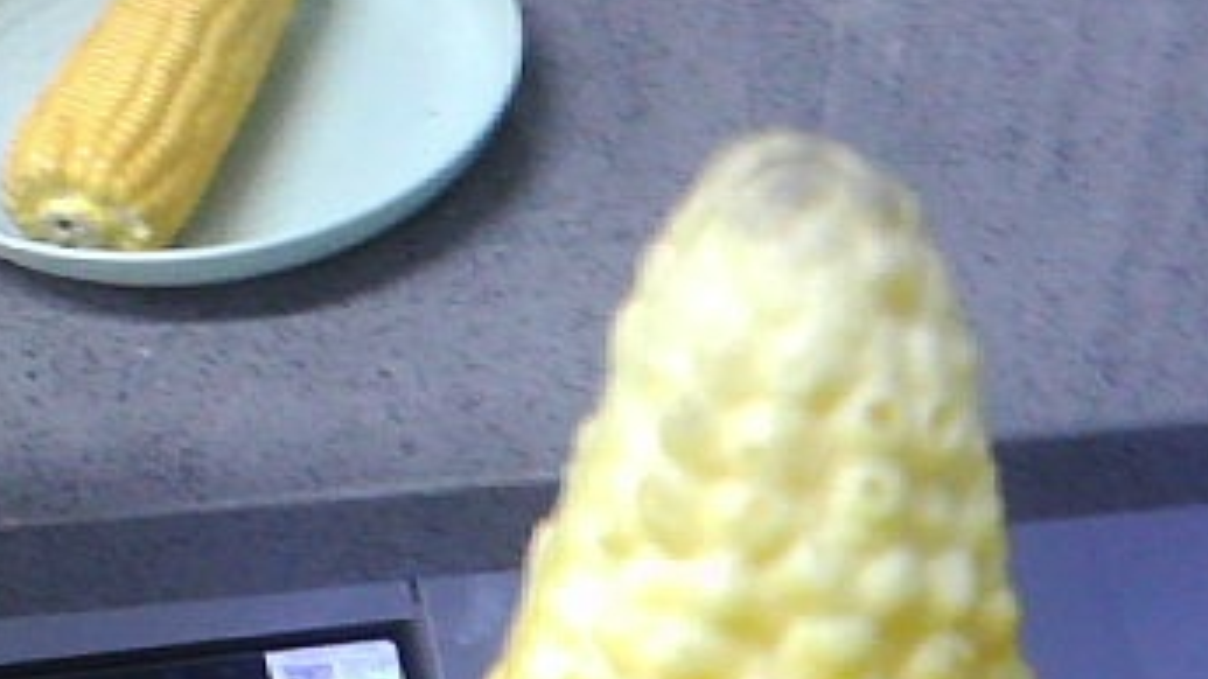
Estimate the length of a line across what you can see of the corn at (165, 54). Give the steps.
Real size ≈ 4.8 cm
Endpoints: (102, 16), (249, 104)
Size in pixels = √((249 − 102)² + (104 − 16)²) = 171 px
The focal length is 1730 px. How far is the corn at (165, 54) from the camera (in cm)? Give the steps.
Distance = focal length × real size ÷ size in pixels = 1730 × 4.8 ÷ 171 = 48.6 cm
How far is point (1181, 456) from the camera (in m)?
0.492
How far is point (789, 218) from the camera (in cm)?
8.3
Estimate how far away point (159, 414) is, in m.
0.475
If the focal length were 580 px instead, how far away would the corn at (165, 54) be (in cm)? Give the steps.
Distance = focal length × real size ÷ size in pixels = 580 × 4.8 ÷ 171 = 16.3 cm
